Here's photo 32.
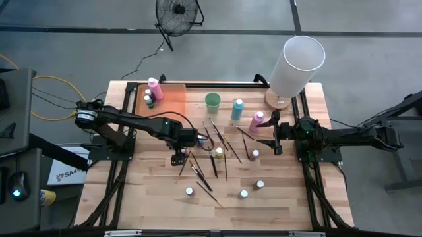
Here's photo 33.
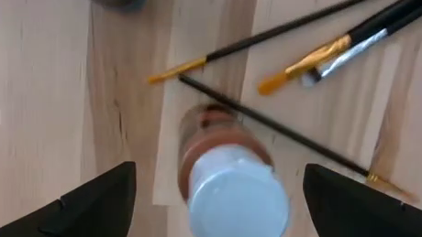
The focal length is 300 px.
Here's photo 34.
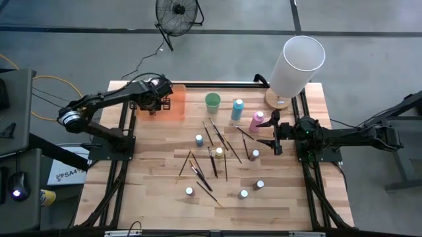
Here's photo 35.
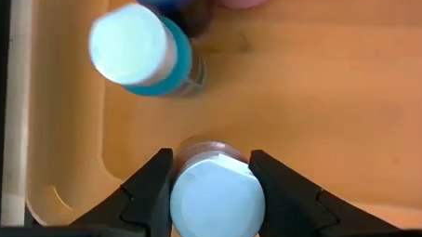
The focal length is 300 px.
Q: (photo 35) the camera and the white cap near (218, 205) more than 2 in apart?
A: Yes
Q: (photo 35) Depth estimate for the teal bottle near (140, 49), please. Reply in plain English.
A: About 3.8 in.
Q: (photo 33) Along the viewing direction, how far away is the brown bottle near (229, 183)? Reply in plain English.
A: 3.0 in or so.
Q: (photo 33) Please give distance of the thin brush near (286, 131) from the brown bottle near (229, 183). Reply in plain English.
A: Best guess: 4.3 in.
